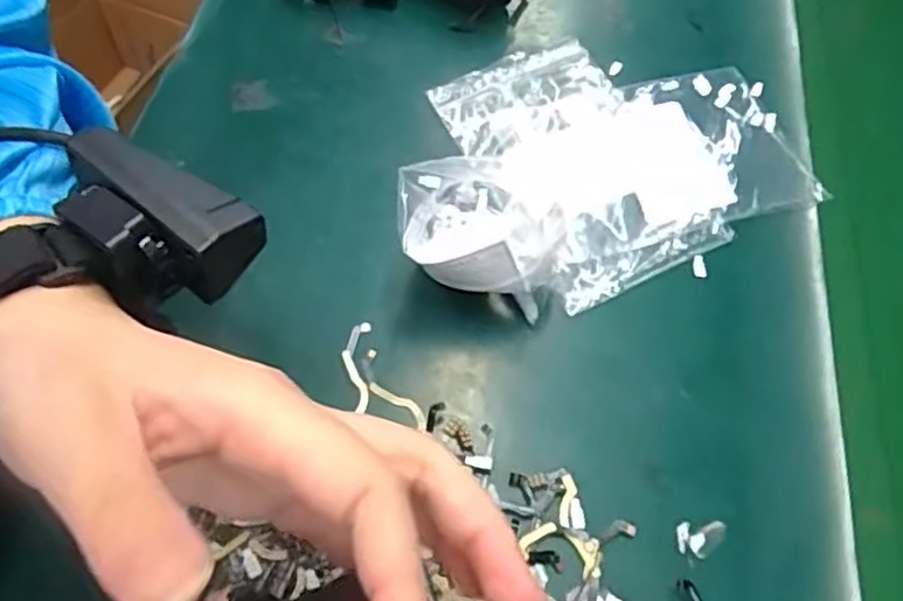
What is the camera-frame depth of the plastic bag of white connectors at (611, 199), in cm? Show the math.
Edges: (401, 250), (759, 91)
Real span across the line of sight ≈ 19.8 cm
Apparent span = sqrt((759 - 401)^2 + (250 - 91)^2) = 392 px
Focal length ≈ 760 px
Distance from the camera = focal length * real span / apparent span = 760 * 19.8 / 392 = 38.4 cm
